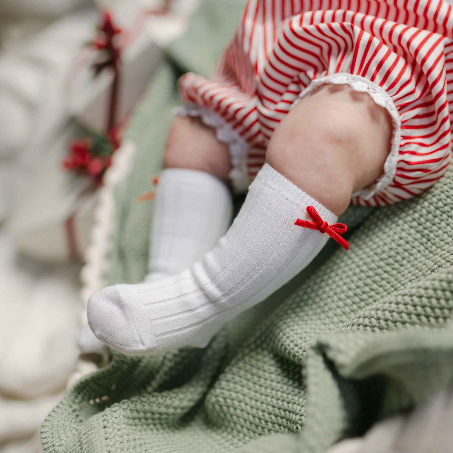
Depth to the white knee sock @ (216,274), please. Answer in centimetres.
From the viewpoint of this photo, the white knee sock @ (216,274) is 44.8 centimetres away.
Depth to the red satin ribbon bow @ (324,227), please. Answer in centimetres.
From the viewpoint of this photo, the red satin ribbon bow @ (324,227) is 43.3 centimetres away.
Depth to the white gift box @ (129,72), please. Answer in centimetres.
From the viewpoint of this photo, the white gift box @ (129,72) is 67.4 centimetres away.
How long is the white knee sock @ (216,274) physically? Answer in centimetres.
Judging from the image, the white knee sock @ (216,274) is about 16.7 centimetres long.
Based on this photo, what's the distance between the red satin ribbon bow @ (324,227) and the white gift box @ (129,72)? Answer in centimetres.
The red satin ribbon bow @ (324,227) and the white gift box @ (129,72) sit about 32.7 centimetres from each other.
